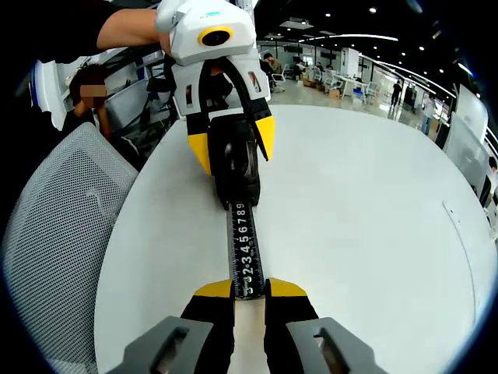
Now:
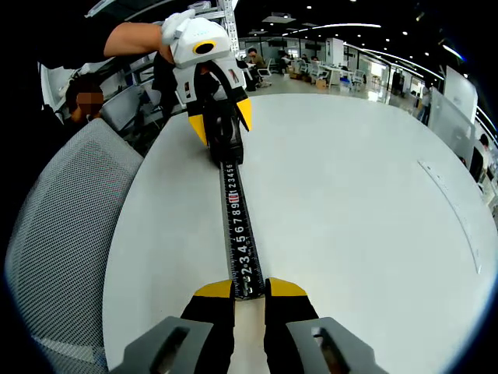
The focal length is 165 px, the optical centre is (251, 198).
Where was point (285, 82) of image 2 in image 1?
[298, 90]
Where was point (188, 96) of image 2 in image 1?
[190, 105]
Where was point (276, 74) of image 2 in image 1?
[290, 80]
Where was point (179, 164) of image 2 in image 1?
[175, 191]
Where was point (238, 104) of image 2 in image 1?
[257, 123]
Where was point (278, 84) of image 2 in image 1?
[292, 91]
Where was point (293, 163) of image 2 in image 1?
[319, 213]
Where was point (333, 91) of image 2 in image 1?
[346, 102]
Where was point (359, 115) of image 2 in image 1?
[385, 141]
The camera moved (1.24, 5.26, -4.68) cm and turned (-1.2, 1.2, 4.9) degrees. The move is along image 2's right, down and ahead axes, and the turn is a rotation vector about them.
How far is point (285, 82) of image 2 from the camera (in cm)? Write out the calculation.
Match in image 1: (298, 90)
Lens distortion: too large to triangulate
Estimated depth: about 336.9 cm
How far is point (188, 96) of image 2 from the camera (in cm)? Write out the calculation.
Match in image 1: (190, 105)
Lens distortion: too large to triangulate
Estimated depth: about 19.8 cm
